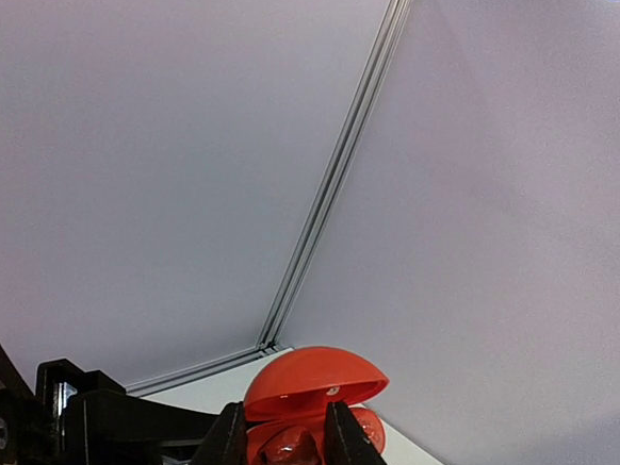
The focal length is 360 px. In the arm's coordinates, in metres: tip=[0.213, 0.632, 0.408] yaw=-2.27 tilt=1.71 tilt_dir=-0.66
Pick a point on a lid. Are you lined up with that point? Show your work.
Lid: at (308, 378)
Going straight down, the gripper lands at: (284, 418)
Gap right in the picture ≈ 0.003 m
Gap up in the picture ≈ 0.005 m
Picture right, in the arm's axes = (cos(yaw), sin(yaw)) = (cos(-2.27), sin(-2.27)) = (-0.644, -0.765)
Picture up, in the arm's axes = (-sin(yaw), cos(yaw)) = (0.765, -0.644)
Move = gap right × picture right + gap up × picture up = 0.003 × (-0.644, -0.765) + 0.005 × (0.765, -0.644) = (0.002, -0.006) m
Target = tip + move = (0.213, 0.632) + (0.002, -0.006) = (0.215, 0.626) m
Distance to move = √(0.002² + (-0.006)²) = 0.006 m
Lined up (within 0.02 m)? 0.006 < 0.02, so yes
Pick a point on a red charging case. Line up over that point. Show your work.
Red charging case: at (292, 391)
Going straight down, the gripper lands at: (284, 418)
Gap right in the picture ≈ -0.001 m
Gap up in the picture ≈ 0.001 m
Picture right, in the arm's axes = (cos(yaw), sin(yaw)) = (cos(-2.27), sin(-2.27)) = (-0.644, -0.765)
Picture up, in the arm's axes = (-sin(yaw), cos(yaw)) = (0.765, -0.644)
Move = gap right × picture right + gap up × picture up = -0.001 × (-0.644, -0.765) + 0.001 × (0.765, -0.644) = (0.001, 0.000) m
Target = tip + move = (0.213, 0.632) + (0.001, 0.000) = (0.214, 0.632) m
Distance to move = √(0.001² + 0.000²) = 0.001 m
Already lined up (within 0.02 m)? 0.001 < 0.02, so yes
